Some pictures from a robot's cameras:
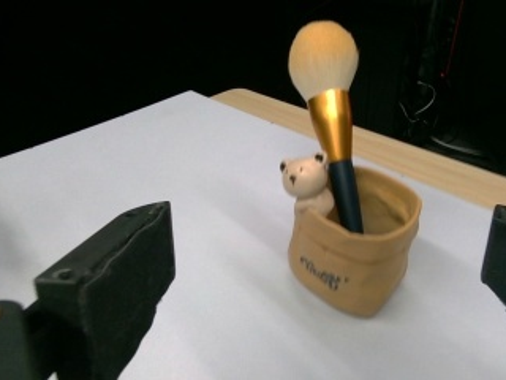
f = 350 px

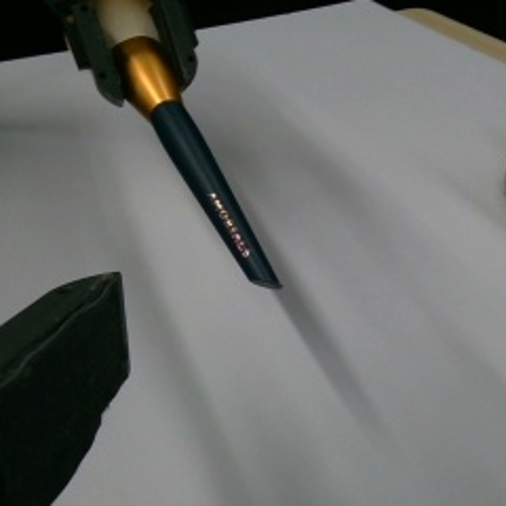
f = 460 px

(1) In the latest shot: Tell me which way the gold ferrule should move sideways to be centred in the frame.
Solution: Right
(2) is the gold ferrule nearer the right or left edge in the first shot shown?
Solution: Right
